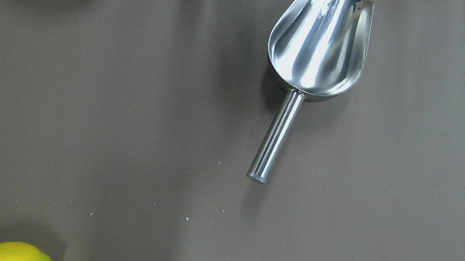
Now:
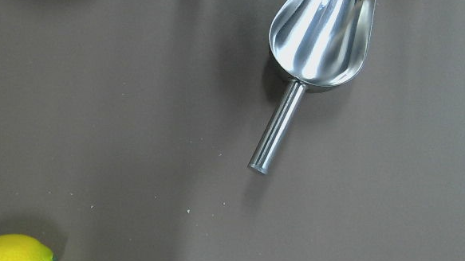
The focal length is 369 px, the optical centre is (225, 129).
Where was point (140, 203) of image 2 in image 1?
[140, 210]
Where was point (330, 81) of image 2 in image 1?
[328, 90]
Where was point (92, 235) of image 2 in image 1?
[91, 242]
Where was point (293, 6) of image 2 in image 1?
[293, 16]
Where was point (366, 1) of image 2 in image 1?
[364, 12]
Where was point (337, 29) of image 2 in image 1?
[336, 37]
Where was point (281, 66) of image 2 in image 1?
[280, 76]
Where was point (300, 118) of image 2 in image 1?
[298, 127]
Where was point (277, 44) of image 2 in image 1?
[276, 54]
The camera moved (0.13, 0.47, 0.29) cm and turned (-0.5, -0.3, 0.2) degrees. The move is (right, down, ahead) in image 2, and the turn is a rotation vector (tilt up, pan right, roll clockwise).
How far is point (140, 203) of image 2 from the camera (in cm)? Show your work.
Match in image 1: (140, 210)
Lens distortion: small
Without the rotation = (140, 210) rotated by (0.5, 0.3, -0.2) degrees = (142, 207)
Shift in y = 207 - 203 = 4 px, too small to triangulate
Depth by eye ≈ 37.3 cm
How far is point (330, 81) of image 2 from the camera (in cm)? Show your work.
Match in image 1: (328, 90)
Lens distortion: small
Without the rotation = (328, 90) rotated by (0.5, 0.3, -0.2) degrees = (330, 86)
Shift in y = 86 - 81 = 5 px, too small to triangulate
Depth by eye ≈ 35.7 cm
